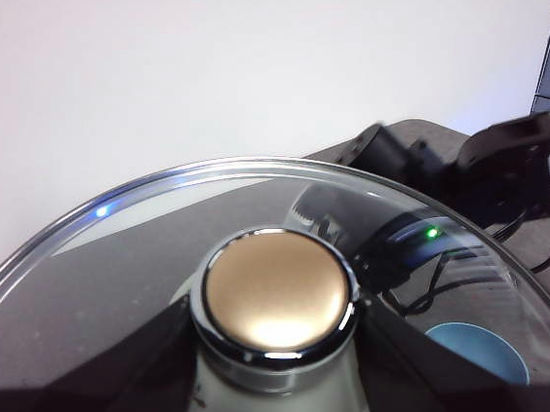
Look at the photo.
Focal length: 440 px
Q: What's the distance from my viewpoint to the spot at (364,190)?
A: 0.217 m.
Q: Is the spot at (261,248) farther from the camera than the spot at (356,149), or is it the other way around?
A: The spot at (356,149).
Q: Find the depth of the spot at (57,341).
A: 0.195 m.
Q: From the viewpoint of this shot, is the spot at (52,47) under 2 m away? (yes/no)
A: Yes.
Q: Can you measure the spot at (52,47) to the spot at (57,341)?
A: 0.634 m.
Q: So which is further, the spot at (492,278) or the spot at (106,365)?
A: The spot at (492,278).
